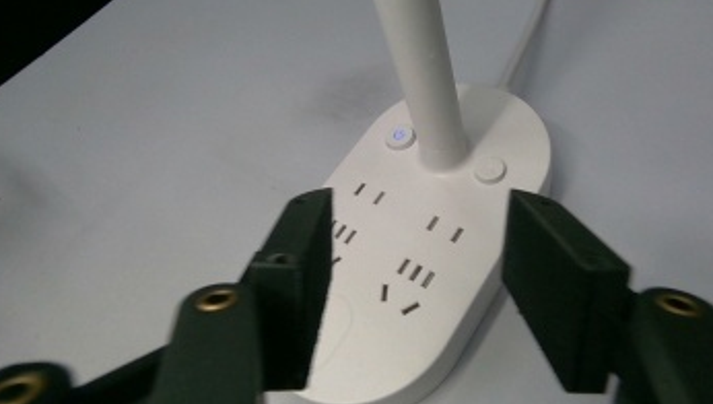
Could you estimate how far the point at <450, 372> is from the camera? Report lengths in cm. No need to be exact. 19 cm
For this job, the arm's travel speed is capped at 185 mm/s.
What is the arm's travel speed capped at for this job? 185 mm/s
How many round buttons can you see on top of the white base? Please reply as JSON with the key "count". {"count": 2}
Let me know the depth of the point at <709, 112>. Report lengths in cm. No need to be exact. 22 cm
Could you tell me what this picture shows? A dark two-fingered gripper is positioned over a white, rounded base with power outlet slots, buttons and an upright post, resting on a pale surface.
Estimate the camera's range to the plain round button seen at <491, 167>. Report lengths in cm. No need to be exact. 21 cm
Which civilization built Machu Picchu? Machu Picchu was built by the Inca.
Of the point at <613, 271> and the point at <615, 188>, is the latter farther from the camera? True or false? True
